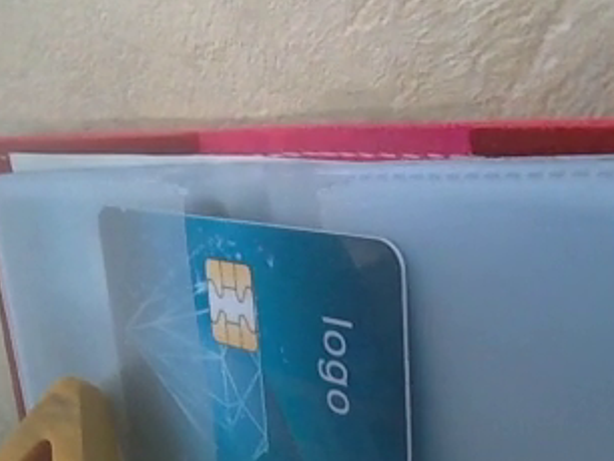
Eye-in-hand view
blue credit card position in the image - (299, 369)
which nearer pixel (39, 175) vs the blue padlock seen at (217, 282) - Blue padlock not visible
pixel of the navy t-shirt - Not in the image
